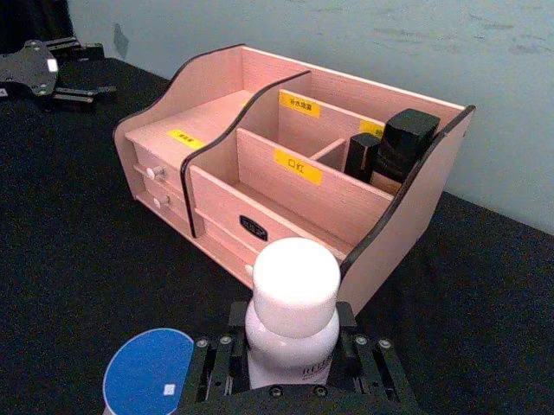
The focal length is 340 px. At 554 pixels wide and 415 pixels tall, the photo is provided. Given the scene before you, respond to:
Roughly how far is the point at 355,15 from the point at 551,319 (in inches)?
14.48

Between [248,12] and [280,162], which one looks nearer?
[280,162]

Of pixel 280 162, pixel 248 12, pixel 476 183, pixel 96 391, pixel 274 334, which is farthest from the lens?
pixel 248 12

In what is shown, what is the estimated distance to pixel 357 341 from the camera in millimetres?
139

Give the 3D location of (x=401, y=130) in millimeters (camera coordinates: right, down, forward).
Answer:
(84, -52, 226)

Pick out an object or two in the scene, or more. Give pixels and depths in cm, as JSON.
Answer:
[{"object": "facial cleanser", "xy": [293, 324], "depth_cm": 12.3}]

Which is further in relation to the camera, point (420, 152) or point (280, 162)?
point (280, 162)

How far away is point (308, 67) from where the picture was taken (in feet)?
1.189

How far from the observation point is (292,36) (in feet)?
1.542

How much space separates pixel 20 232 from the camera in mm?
354

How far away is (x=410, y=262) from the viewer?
32.9cm

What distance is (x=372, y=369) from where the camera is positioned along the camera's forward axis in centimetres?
12.5

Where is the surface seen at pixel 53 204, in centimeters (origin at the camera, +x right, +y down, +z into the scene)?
(-25.5, -0.4, 38.9)

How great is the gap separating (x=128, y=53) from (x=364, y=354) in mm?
848

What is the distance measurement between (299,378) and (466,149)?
1.166ft

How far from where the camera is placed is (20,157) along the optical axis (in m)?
0.464

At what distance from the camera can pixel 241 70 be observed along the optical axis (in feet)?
1.409

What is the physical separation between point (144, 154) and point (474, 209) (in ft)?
1.221
